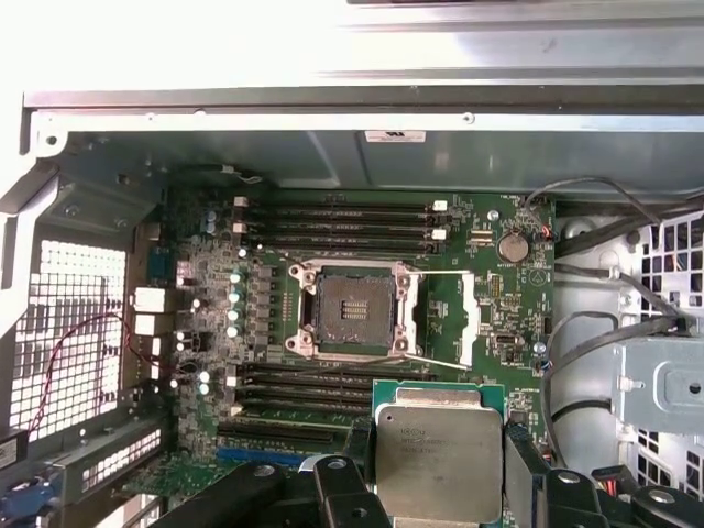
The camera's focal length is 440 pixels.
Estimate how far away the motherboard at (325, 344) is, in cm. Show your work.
Actual size ≈ 28.1 cm
Opposite edges: (173, 340), (544, 352)
Size in pixels = √((544 - 173)² + (352 - 340)²) = 371 px
Depth = focal length × actual size / size in pixels = 440 × 28.1 / 371 = 33.3 cm
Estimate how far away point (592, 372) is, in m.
0.32
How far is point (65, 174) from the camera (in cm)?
22.0
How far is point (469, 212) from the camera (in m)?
0.32
